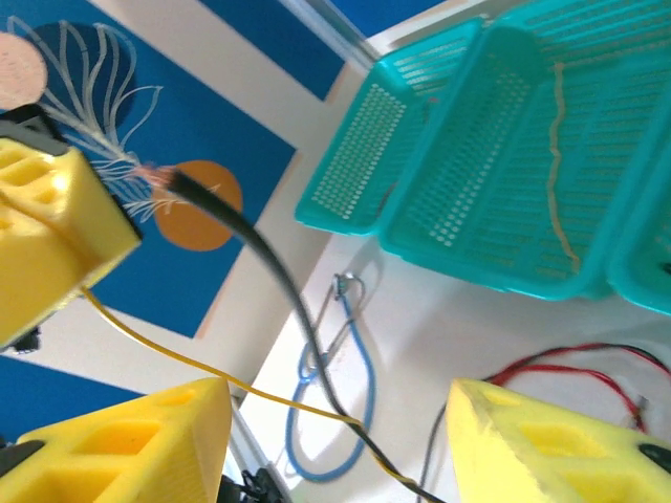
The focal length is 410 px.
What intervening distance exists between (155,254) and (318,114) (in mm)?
405

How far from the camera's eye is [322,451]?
563 mm

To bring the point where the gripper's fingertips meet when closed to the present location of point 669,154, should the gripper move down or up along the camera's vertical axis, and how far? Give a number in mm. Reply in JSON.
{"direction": "up", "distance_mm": 102}

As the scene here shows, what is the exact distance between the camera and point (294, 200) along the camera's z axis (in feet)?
2.690

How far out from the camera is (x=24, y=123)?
0.513 feet

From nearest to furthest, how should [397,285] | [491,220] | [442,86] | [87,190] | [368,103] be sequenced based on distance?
[87,190], [491,220], [397,285], [442,86], [368,103]

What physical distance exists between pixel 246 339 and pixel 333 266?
0.778ft

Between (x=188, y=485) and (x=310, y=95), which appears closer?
(x=188, y=485)

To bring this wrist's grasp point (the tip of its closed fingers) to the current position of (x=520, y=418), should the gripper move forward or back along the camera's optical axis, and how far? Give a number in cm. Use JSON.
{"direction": "back", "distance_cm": 2.1}

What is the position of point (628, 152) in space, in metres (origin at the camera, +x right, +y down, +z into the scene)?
(0.302, -0.102, 0.418)

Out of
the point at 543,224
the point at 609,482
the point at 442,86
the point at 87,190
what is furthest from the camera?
the point at 442,86

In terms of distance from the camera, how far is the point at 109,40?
630mm

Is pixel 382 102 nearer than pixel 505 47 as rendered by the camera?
No

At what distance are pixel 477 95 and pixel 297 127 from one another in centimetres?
37.3

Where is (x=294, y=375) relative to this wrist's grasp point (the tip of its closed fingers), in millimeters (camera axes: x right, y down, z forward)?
(-67, 175, 598)

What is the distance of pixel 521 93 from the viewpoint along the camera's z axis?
0.552 metres

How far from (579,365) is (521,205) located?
0.652 feet

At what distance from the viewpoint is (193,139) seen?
0.711 m

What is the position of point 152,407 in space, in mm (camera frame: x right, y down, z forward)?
(-34, 29, 77)

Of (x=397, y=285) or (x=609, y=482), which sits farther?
(x=397, y=285)

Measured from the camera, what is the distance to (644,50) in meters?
0.444

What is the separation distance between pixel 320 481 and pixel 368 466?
0.288ft

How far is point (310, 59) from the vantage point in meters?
0.790

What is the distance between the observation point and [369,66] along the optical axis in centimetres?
83.1

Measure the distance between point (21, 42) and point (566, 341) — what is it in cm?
79.0

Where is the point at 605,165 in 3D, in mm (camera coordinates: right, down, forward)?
(288, -91, 431)

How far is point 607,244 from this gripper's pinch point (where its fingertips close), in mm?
280
